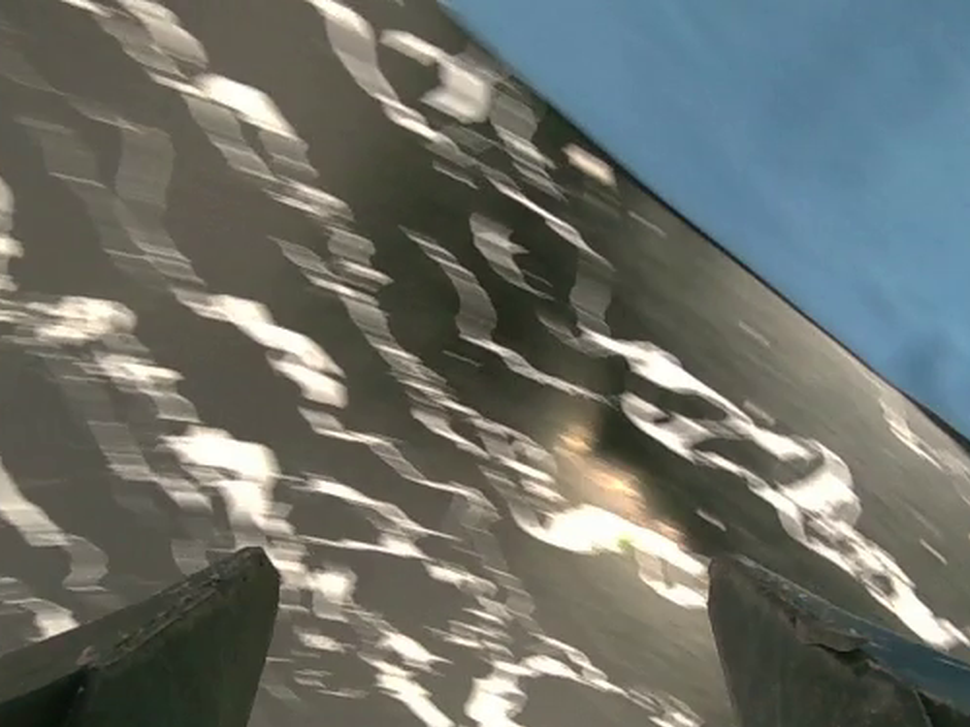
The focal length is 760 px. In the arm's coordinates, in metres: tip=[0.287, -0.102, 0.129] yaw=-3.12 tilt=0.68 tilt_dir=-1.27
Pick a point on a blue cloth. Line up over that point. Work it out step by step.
Blue cloth: pixel (906, 159)
Where the gripper would land: (571, 454)
Offset right in the picture: about 0.096 m
Offset up in the picture: about 0.095 m
Picture right, in the arm's axes = (cos(yaw), sin(yaw)) = (cos(-3.12), sin(-3.12)) = (-1.000, -0.022)
Picture up, in the arm's axes = (-sin(yaw), cos(yaw)) = (0.022, -1.000)
Move = offset right * picture right + offset up * picture up = 0.096 * (-1.000, -0.022) + 0.095 * (0.022, -1.000) = (-0.094, -0.097) m
New position = tip + move = (0.287, -0.102) + (-0.094, -0.097) = (0.193, -0.199) m
Length of the move = sqrt((-0.094)^2 + (-0.097)^2) = 0.135 m
Lined up to begin with (within 0.02 m)? 0.135 >= 0.02, so no
